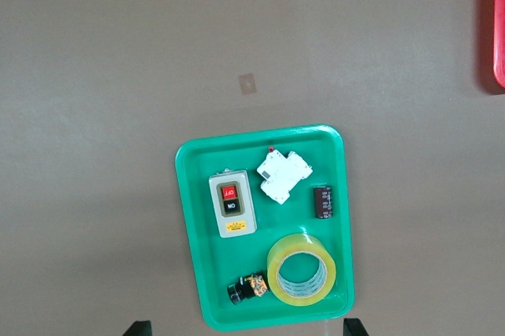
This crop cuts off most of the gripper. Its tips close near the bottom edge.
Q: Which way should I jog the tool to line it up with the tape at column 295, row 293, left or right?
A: The tape at column 295, row 293? right.
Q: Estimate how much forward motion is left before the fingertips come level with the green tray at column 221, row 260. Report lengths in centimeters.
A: Something like 39.8 centimeters.
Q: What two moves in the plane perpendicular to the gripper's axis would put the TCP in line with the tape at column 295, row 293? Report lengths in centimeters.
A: It's 5.3 centimeters to the right and 12.0 centimeters down.
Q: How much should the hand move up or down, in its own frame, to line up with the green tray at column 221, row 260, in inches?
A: You'd move 2.9 inches down.
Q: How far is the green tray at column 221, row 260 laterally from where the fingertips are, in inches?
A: Close to 2.9 inches to the left.
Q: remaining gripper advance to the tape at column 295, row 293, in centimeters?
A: About 36.4 centimeters, forward only.
